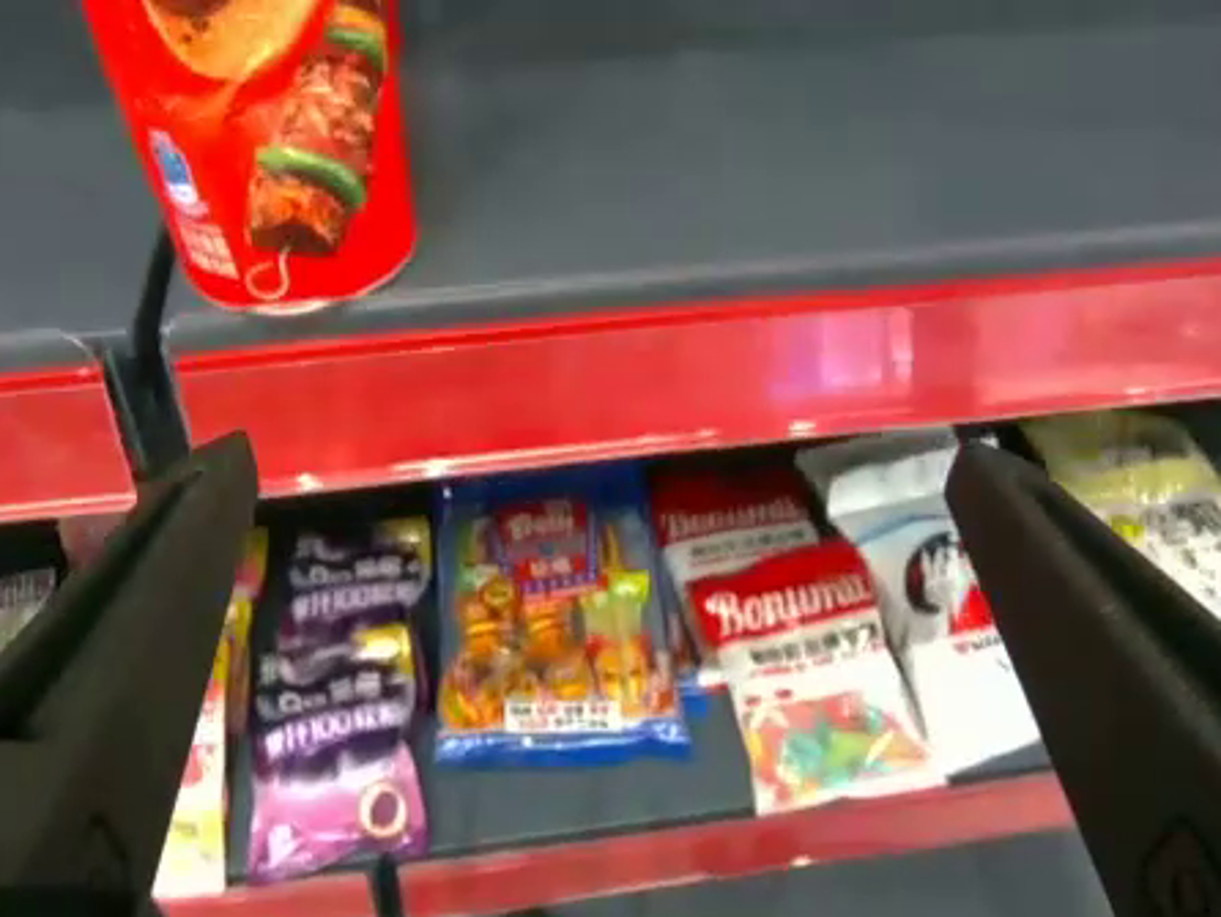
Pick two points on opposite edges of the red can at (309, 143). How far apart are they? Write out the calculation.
True size ≈ 5.9 cm
Edges: (143, 159), (402, 135)
Apparent size = √((402 - 143)² + (159 - 135)²) = 260 px
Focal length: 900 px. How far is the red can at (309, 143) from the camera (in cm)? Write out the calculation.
Distance from the camera = focal length × true size / apparent size = 900 × 5.9 / 260 = 20.4 cm
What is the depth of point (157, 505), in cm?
10.6
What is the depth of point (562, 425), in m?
0.236
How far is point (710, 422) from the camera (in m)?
0.240
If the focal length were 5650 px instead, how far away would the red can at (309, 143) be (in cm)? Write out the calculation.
Distance from the camera = focal length × true size / apparent size = 5650 × 5.9 / 260 = 128.2 cm
